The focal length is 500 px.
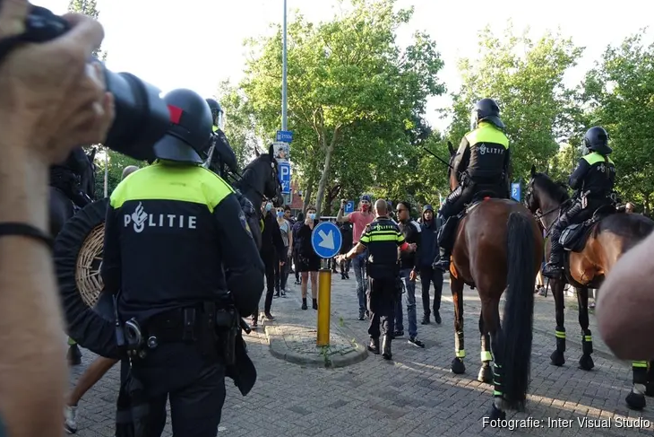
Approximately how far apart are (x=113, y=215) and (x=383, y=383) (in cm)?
433

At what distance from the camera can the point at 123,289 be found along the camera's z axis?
274cm

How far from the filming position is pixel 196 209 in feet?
8.72

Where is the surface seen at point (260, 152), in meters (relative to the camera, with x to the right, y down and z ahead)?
(-1.04, -1.02, 7.76)

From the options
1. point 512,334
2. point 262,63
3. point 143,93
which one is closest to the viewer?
point 143,93

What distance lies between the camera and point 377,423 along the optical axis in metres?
4.87

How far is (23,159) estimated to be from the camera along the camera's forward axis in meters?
0.87

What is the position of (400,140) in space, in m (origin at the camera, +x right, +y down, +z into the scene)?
(4.91, -5.18, 33.09)

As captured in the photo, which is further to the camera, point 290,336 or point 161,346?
point 290,336

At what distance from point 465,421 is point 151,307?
3679 millimetres

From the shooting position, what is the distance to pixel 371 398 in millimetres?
5559

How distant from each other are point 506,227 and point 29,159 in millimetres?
5173

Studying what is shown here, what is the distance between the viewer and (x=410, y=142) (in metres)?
38.6

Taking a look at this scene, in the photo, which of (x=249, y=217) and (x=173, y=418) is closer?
(x=173, y=418)

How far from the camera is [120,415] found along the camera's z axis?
2685 mm

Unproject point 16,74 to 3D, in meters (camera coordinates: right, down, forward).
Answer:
(-0.53, -0.25, 0.86)

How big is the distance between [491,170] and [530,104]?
1232 inches

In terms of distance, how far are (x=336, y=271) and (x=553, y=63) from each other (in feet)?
82.0

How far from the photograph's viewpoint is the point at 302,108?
33.1 m

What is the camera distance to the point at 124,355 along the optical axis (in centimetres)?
271

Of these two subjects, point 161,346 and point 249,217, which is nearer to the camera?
point 161,346

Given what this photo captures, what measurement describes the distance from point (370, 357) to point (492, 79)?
31.9 meters

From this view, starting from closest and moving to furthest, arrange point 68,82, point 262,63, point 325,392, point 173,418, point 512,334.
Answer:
point 68,82, point 173,418, point 512,334, point 325,392, point 262,63
